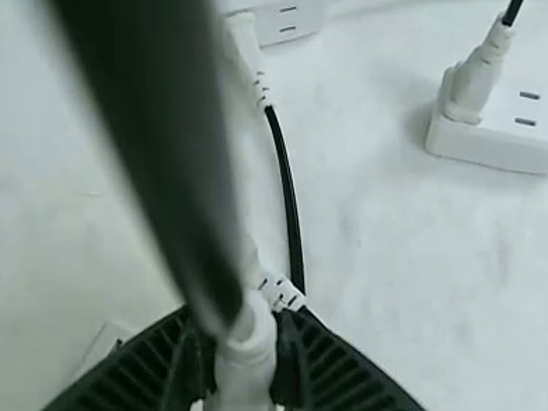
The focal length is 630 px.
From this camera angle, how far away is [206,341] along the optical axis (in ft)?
0.398

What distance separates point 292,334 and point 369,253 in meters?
0.103

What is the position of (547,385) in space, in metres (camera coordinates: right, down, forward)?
(0.086, 0.056, 0.197)

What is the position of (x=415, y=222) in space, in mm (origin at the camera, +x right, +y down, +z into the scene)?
(51, 6, 225)

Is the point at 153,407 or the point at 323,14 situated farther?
the point at 323,14

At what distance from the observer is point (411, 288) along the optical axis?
21.4cm

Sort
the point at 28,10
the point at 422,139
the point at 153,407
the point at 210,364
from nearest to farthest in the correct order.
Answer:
the point at 153,407, the point at 210,364, the point at 422,139, the point at 28,10

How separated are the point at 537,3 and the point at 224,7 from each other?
0.437 feet

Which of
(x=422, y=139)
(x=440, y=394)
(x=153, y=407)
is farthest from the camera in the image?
(x=422, y=139)

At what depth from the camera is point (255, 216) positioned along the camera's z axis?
0.749 ft

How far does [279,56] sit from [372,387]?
185 millimetres

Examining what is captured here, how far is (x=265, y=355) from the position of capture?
0.397 feet

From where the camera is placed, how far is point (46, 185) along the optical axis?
9.34 inches

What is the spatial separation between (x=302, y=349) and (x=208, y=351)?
0.019m

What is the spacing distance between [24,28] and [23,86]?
31 millimetres

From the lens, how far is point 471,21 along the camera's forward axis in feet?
0.877

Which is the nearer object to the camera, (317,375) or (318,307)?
(317,375)

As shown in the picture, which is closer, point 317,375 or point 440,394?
point 317,375

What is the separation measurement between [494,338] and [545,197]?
5.8 centimetres

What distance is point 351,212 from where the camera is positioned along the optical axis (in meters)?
0.228

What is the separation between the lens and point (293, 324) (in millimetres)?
126

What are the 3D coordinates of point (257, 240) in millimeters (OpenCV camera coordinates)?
(-6, 12, 224)

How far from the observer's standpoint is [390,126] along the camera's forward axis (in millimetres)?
245
